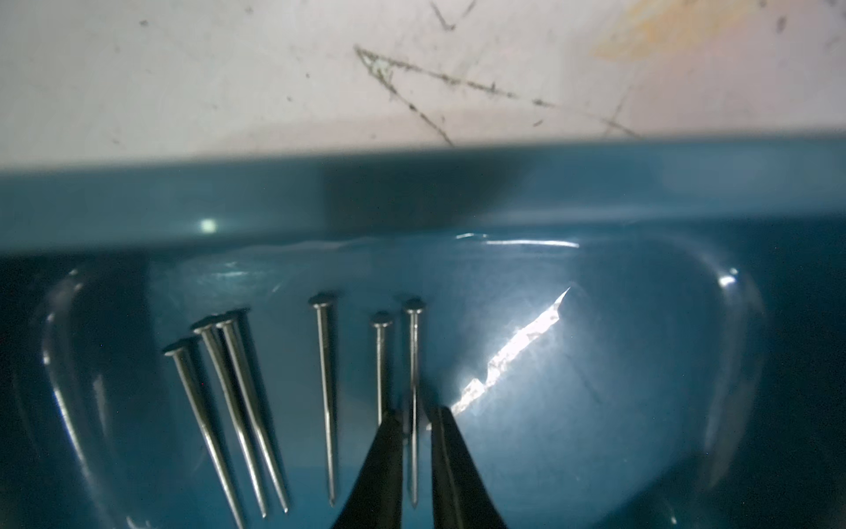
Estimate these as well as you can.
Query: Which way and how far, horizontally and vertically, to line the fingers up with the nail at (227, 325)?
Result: left: 2.2 in, up: 1.3 in
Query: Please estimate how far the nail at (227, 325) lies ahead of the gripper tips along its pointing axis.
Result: around 0.3 in
